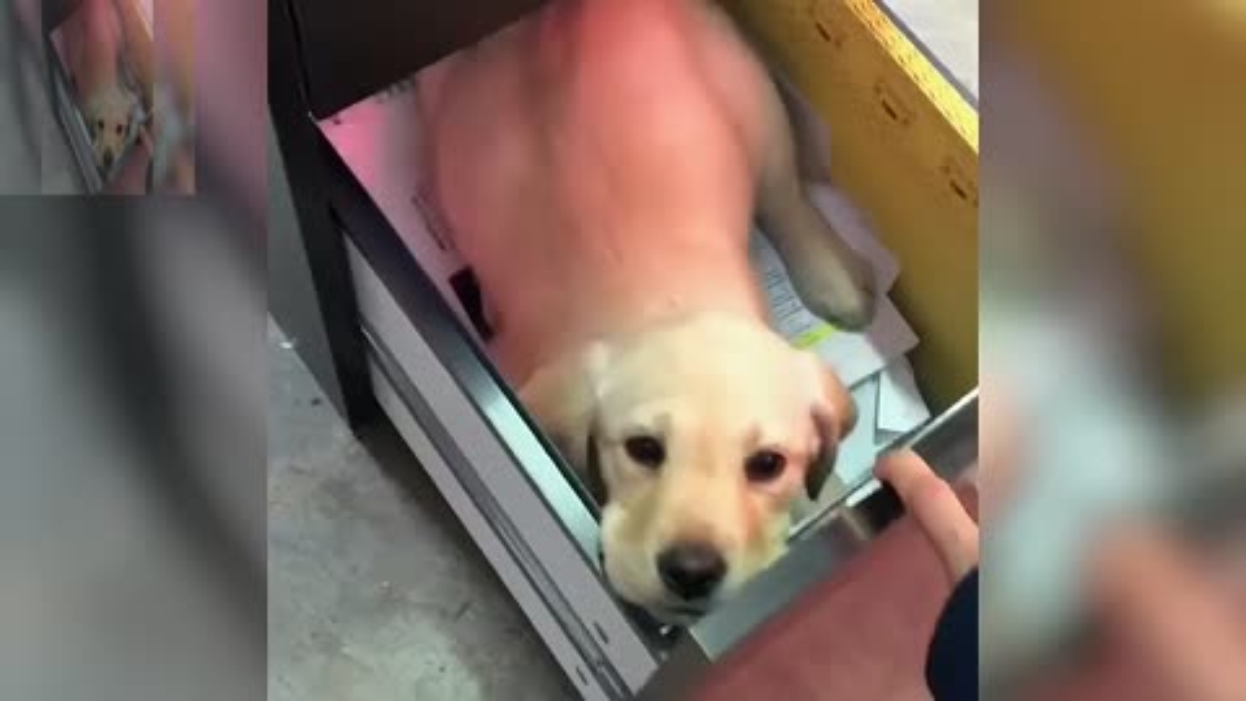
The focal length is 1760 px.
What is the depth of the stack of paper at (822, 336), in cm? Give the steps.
Edge pixels: (758, 230), (871, 377)
Actual size ≈ 11.1 cm
Apparent size = √((871 − 758)² + (377 − 230)²) = 185 px
Distance from the camera = focal length × actual size / apparent size = 1760 × 11.1 / 185 = 105.6 cm
